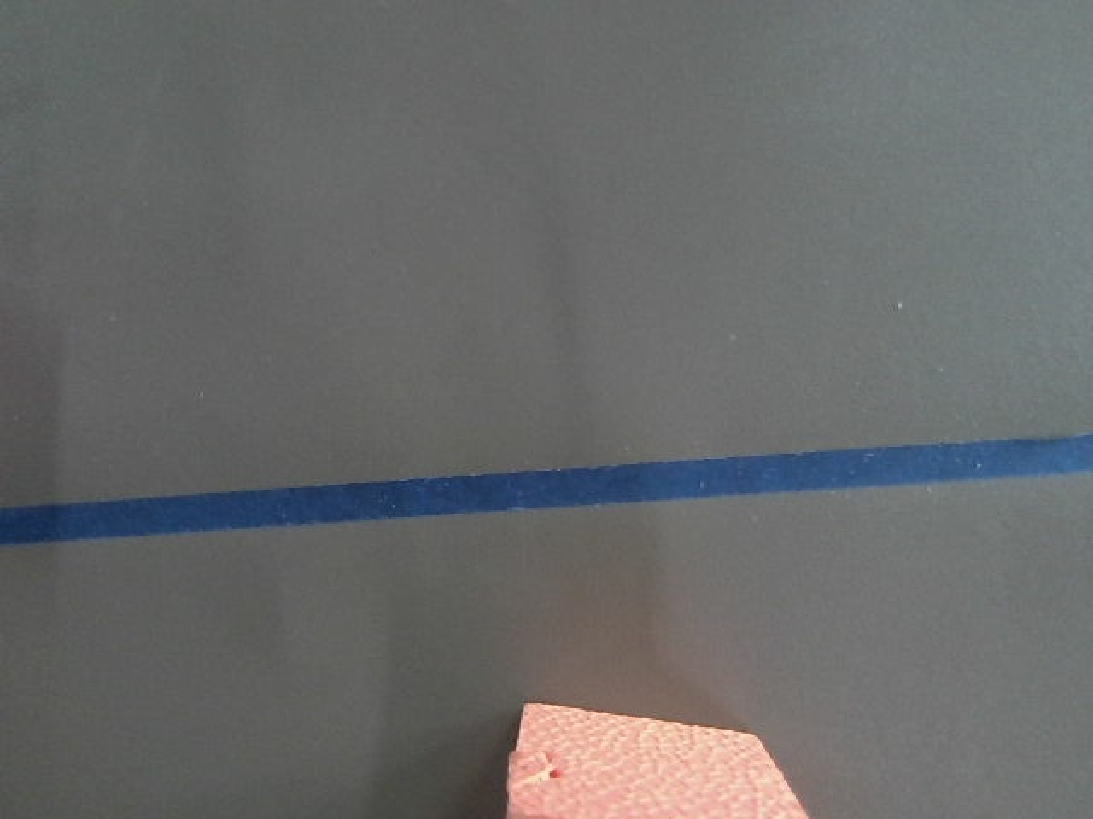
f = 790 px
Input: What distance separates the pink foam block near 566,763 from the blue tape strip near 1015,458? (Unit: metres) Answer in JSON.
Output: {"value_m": 0.138}
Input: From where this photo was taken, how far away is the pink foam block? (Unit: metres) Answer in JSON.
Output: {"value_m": 0.171}
